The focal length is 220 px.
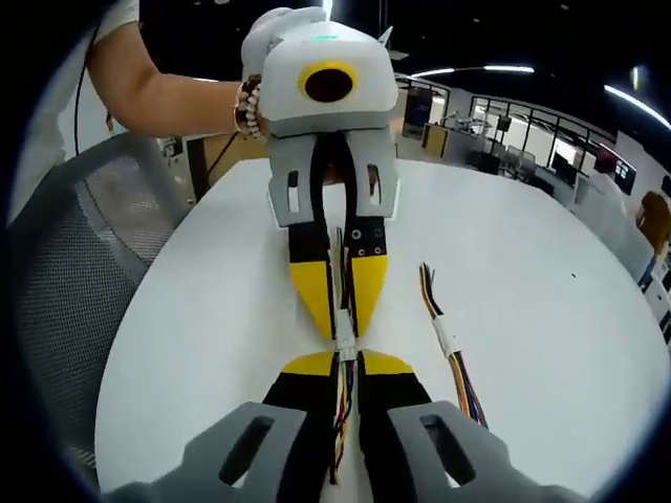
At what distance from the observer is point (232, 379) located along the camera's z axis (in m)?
0.112

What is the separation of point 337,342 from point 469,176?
2.027ft

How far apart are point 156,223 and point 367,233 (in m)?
0.289

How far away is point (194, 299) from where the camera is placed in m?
0.158

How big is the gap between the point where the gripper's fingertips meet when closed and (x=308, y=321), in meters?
0.047

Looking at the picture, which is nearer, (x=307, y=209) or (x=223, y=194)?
(x=307, y=209)

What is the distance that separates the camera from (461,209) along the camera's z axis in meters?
0.336

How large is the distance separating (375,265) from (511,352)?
0.142 metres

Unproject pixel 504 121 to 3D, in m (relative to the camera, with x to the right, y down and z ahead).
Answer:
(3.294, -2.739, 2.983)

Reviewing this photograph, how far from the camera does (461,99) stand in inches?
164.35

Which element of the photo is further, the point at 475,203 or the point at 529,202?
the point at 529,202

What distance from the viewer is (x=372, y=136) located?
12.4 cm

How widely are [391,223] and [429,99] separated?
6.123 meters

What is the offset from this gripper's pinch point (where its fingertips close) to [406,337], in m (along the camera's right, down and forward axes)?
(0.034, 0.004, 0.020)

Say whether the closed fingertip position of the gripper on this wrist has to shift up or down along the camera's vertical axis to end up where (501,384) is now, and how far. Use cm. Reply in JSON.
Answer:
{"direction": "down", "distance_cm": 3.9}

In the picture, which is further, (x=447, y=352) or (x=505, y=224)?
(x=505, y=224)

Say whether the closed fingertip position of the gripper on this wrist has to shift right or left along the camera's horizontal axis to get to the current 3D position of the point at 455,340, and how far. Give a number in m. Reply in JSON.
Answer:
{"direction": "right", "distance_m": 0.072}

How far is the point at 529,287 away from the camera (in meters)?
0.191

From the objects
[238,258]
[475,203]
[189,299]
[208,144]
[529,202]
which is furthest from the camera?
[208,144]

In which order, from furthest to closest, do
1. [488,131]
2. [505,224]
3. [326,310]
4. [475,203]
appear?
[488,131], [475,203], [505,224], [326,310]

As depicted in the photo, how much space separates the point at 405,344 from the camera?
0.143 m

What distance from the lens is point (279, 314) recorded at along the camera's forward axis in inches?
6.21

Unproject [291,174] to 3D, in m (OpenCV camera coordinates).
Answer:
(-0.031, -0.050, 0.127)

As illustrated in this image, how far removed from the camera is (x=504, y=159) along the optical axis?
379.9cm

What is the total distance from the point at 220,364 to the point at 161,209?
0.820ft

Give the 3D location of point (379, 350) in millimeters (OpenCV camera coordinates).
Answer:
(24, 65, 139)

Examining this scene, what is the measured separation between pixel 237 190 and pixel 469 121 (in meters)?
5.640
